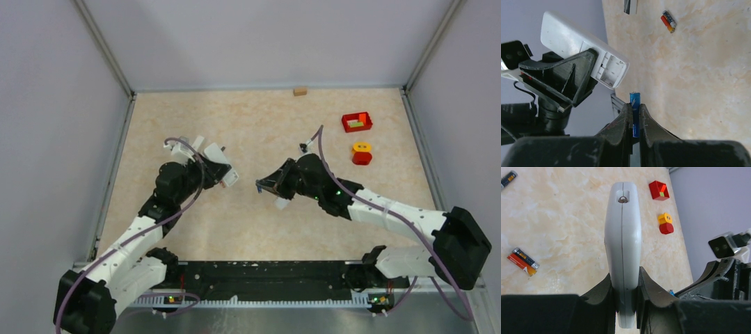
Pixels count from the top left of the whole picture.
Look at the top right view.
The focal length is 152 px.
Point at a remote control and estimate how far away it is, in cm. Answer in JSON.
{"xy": [576, 45], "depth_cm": 20.4}
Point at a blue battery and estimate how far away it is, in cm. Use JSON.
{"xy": [635, 103], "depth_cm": 13.2}
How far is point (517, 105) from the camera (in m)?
0.259
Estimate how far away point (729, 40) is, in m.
0.220
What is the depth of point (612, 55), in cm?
19.6
